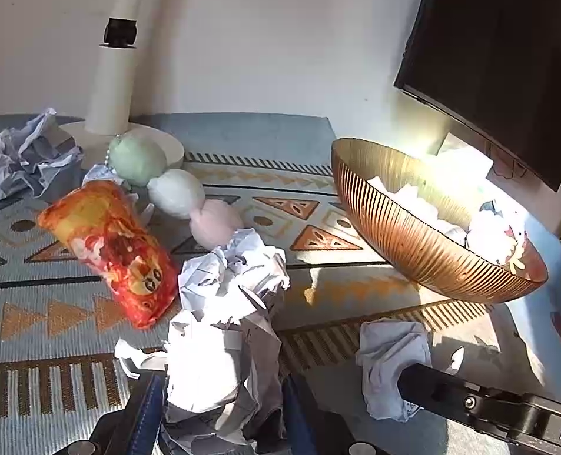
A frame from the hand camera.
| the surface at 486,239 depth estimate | 304 millimeters |
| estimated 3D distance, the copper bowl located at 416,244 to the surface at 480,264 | 52 millimeters |
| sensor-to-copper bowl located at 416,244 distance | 261 millimeters |
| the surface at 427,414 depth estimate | 188 millimeters |
